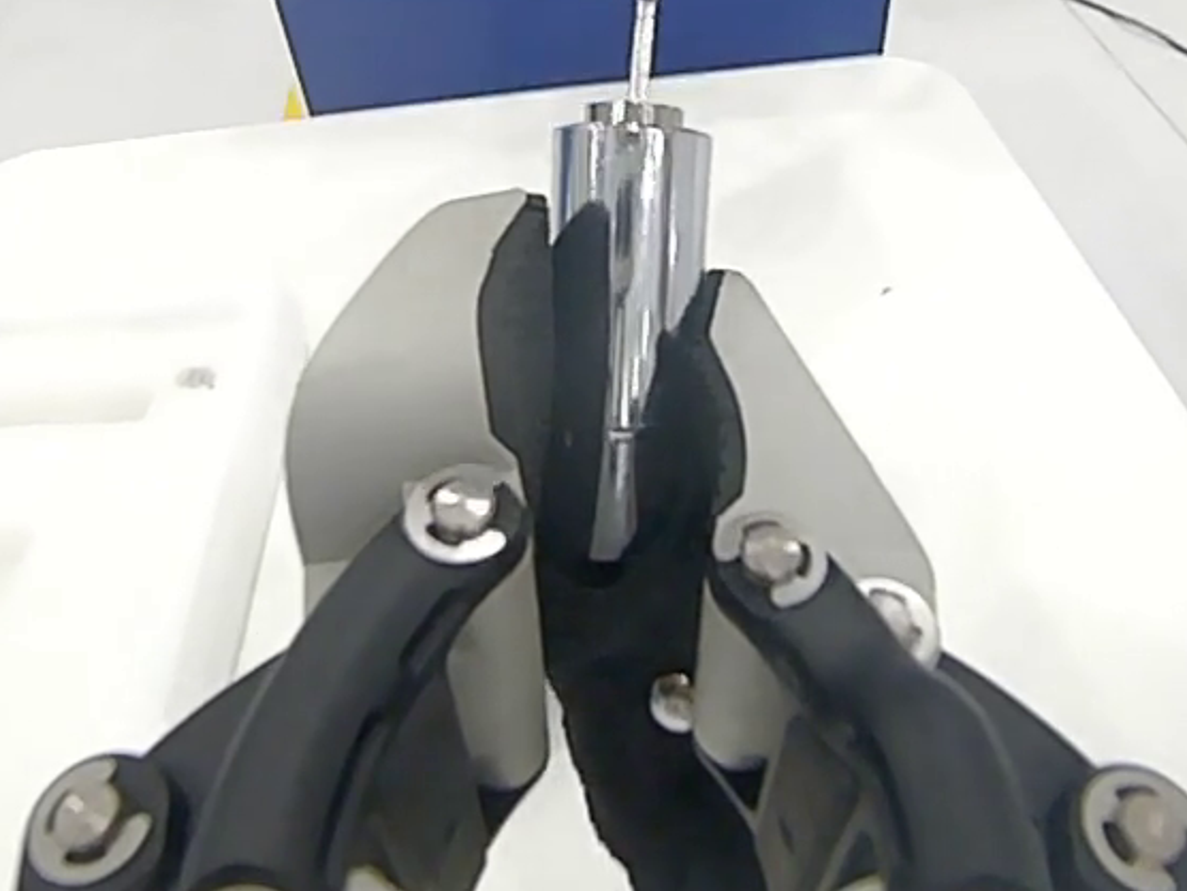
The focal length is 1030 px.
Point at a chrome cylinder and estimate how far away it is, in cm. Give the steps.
Location: (628, 161)
Endpoints: (630, 101), (630, 541)
Apparent size = 541 − 101 = 440 px
True size ≈ 4.9 cm
Distance = focal length × true size / apparent size = 1030 × 4.9 / 440 = 11.5 cm
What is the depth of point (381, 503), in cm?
9.2
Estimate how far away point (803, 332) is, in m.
0.47
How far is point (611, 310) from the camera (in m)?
0.11
